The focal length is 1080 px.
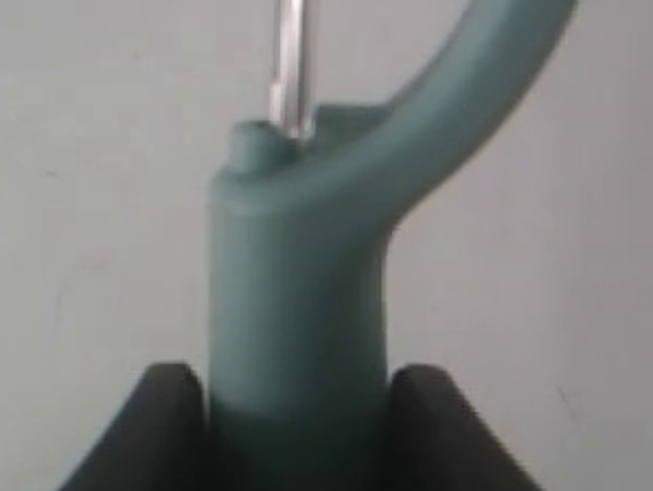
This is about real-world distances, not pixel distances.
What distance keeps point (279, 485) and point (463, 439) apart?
0.057ft

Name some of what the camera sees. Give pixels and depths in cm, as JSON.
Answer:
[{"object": "peeler", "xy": [299, 375], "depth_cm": 11.1}]

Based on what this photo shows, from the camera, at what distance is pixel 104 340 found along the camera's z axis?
8.84 inches

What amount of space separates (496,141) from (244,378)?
0.380 ft

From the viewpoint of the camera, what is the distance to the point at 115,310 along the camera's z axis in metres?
0.223

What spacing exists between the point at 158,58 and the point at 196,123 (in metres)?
0.015

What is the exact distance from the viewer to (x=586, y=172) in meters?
0.216

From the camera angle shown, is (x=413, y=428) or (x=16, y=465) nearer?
(x=413, y=428)

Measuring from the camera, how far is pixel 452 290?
22.2 cm

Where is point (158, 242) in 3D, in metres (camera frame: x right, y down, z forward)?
(-0.034, -0.001, 0.220)

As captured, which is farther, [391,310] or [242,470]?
[391,310]

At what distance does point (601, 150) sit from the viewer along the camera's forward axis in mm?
215

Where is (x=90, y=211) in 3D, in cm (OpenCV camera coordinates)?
(-4.8, -0.7, 21.9)

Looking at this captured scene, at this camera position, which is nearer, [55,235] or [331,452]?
[331,452]

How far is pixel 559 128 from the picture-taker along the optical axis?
21.5cm

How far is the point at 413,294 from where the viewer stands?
0.222 m

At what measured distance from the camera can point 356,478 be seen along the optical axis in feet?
0.319
